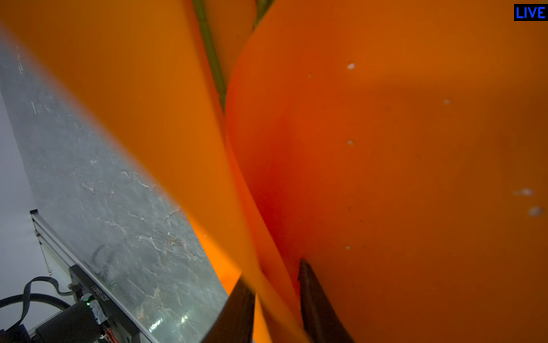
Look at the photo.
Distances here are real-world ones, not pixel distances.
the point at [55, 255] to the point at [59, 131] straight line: 13.4in.
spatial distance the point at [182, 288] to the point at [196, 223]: 3.2in.
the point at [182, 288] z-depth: 7.0in.
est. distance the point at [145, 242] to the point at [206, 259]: 3.5in.
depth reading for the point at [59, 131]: 9.4in.
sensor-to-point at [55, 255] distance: 16.1in.
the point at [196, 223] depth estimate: 5.5in.
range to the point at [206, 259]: 5.9in.
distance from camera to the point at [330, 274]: 3.7in.
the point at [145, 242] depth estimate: 7.6in.
